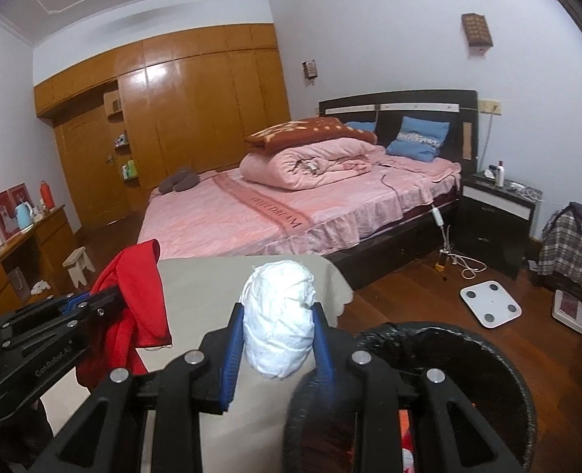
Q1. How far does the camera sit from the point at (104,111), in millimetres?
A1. around 2553 millimetres

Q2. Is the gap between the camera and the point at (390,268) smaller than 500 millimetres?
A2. no

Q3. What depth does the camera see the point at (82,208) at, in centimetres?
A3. around 285.4 centimetres

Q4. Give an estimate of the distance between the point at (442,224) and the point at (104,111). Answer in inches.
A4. around 164.8 inches

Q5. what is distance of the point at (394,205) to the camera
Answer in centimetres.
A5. around 114.7 centimetres

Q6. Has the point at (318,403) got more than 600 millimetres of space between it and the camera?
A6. no

